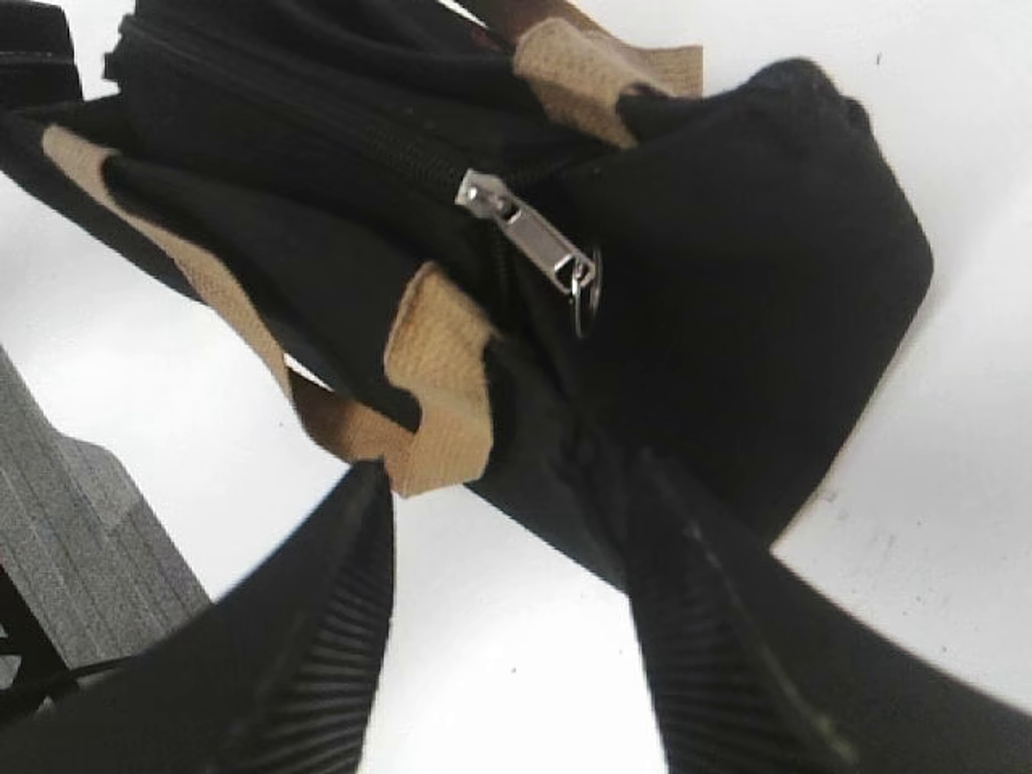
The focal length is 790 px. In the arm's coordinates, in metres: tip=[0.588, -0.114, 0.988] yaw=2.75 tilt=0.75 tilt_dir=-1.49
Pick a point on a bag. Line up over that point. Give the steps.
Bag: at (449, 168)
Spot straight below the gripper: (708, 531)
Gap right in the picture: about -0.027 m
Gap up in the picture: about 0.078 m
Picture right, in the arm's axes = (cos(yaw), sin(yaw)) = (cos(2.75), sin(2.75)) = (-0.924, 0.382)
Picture up, in the arm's axes = (-sin(yaw), cos(yaw)) = (-0.382, -0.924)
Move = gap right * picture right + gap up * picture up = -0.027 * (-0.924, 0.382) + 0.078 * (-0.382, -0.924) = (-0.005, -0.082) m
Goal = tip + move = (0.588, -0.114) + (-0.005, -0.082) = (0.583, -0.196) m
Length of the move = sqrt((-0.005)^2 + (-0.082)^2) = 0.082 m
Already lined up (within 0.02 m)? 0.082 >= 0.02, so no
